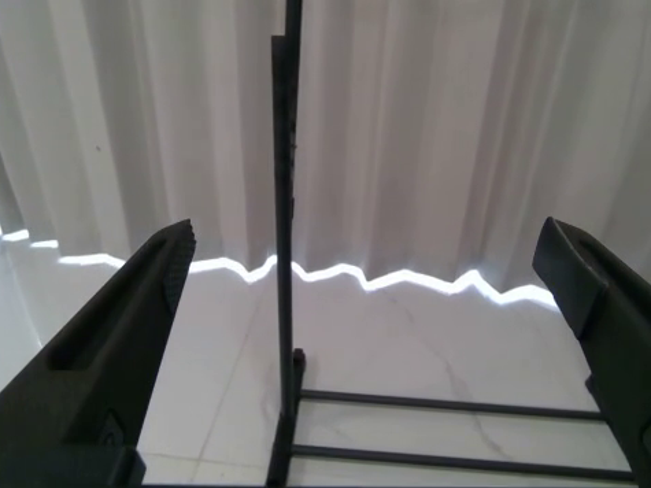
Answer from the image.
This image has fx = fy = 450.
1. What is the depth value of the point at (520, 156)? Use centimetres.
around 118.0 cm
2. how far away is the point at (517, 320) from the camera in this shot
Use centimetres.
around 127.0 cm
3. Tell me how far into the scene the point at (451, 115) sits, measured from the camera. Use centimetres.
around 115.0 cm
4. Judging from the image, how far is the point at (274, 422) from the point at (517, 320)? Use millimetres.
around 747 mm
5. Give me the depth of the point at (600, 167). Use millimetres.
around 1166 mm
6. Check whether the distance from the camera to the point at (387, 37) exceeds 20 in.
yep
